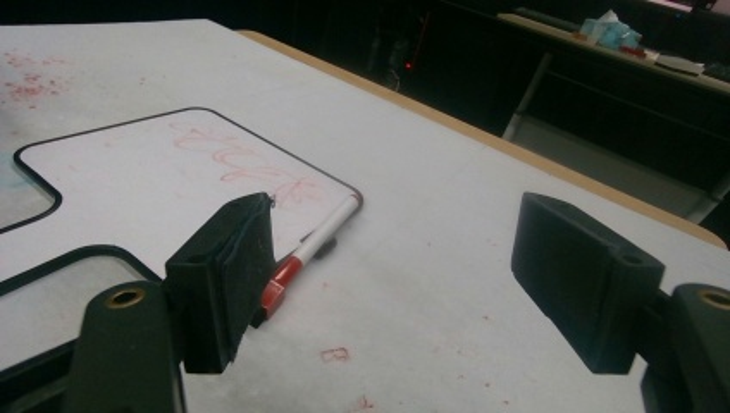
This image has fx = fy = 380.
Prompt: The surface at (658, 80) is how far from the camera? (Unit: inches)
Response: 41.7 inches.

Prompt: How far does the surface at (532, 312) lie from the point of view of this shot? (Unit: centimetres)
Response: Close to 24.5 centimetres.

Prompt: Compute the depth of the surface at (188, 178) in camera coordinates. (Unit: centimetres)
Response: Looks like 27.3 centimetres.

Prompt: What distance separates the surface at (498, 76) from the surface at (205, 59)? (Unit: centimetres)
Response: approx 147.5 centimetres

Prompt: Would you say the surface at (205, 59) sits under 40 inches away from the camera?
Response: Yes

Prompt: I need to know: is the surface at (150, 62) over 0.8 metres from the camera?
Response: No

